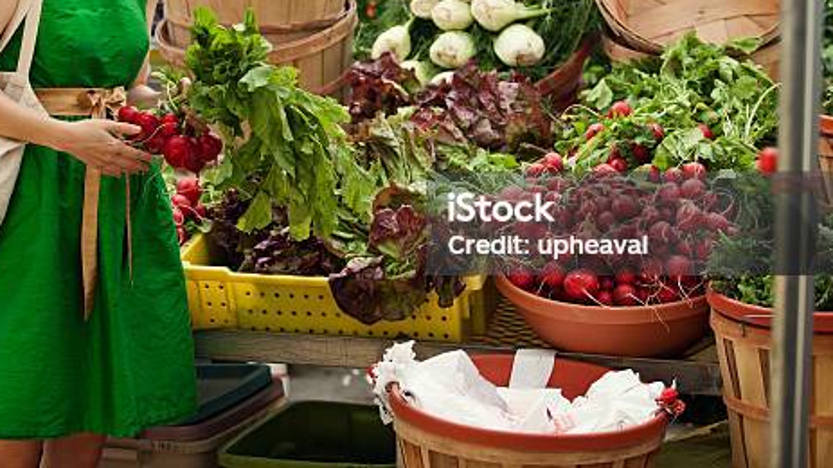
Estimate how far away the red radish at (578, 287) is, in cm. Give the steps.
Edges: (562, 285), (599, 285)
Real size ≈ 7.7 cm
Size in pixels = 599 - 562 = 37 px
Focal length ≈ 1570 px
Distance from the camera = focal length · real size / size in pixels = 1570 · 7.7 / 37 = 326.7 cm
